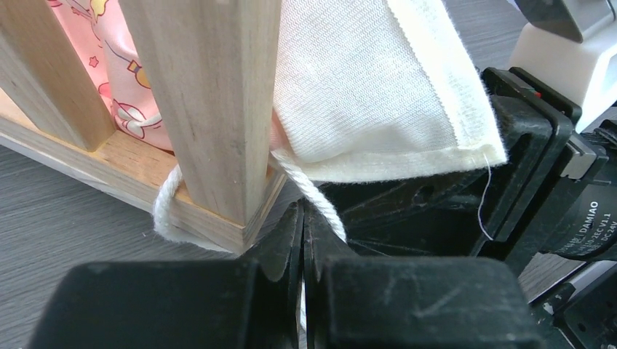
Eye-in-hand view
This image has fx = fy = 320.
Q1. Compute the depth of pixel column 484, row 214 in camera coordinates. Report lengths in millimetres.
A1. ~115 millimetres

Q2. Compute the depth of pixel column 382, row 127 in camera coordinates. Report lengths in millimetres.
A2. ~100 millimetres

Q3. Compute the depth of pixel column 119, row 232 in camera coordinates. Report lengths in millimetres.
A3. ~230 millimetres

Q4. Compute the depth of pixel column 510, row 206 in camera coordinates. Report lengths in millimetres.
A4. ~111 millimetres

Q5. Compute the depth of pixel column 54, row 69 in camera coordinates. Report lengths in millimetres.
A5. ~107 millimetres

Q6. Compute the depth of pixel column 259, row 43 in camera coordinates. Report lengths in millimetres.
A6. ~73 millimetres

